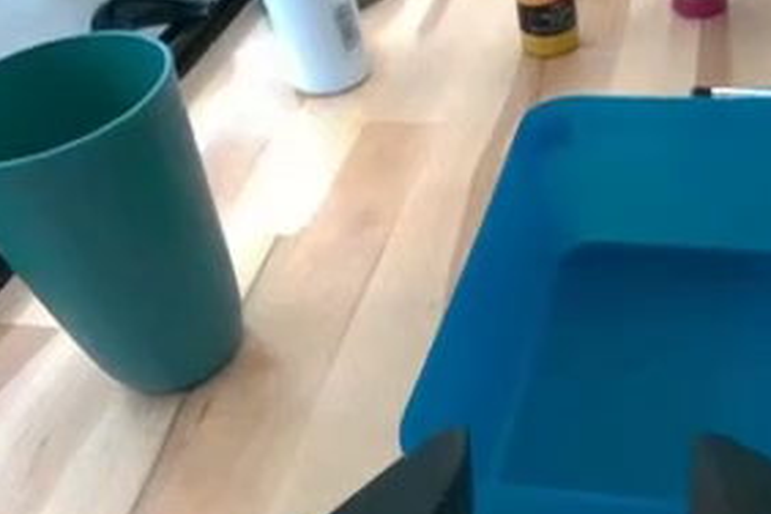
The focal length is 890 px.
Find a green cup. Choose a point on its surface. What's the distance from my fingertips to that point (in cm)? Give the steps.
Where the fingertips would meet: at (582, 465), depth ≈ 11.0 cm
Green cup: at (69, 176), depth ≈ 27.9 cm
Ahead = object depth - fingertip depth = 27.9 - 11.0 = 16.9 cm
Right of the fingertips ≈ -14.6 cm
Down from the fingertips ≈ -6.1 cm
Distance = √(ahead² + right² + down²) = √(16.9² + (-14.6)² + (-6.1)²) = 23.2 cm
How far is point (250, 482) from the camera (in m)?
0.321
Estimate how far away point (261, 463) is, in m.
0.327
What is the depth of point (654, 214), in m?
0.371
